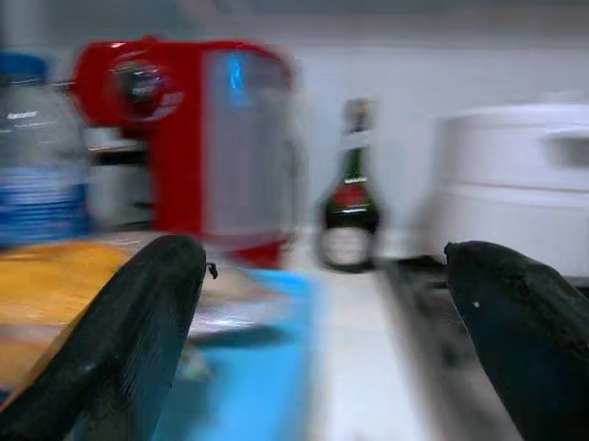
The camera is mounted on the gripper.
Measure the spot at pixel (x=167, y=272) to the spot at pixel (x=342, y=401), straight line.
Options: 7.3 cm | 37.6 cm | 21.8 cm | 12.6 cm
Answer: 21.8 cm
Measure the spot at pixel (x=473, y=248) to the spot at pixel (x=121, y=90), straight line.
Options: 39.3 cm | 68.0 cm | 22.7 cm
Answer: 39.3 cm
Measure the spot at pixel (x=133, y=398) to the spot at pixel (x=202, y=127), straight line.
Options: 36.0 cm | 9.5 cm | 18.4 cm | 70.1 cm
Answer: 36.0 cm
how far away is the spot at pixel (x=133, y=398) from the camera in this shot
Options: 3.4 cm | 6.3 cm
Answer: 6.3 cm
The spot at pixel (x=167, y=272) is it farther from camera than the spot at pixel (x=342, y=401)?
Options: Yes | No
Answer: No
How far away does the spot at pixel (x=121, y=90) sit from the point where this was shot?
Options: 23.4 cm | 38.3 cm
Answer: 38.3 cm
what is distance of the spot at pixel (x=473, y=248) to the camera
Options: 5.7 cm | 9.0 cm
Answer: 9.0 cm
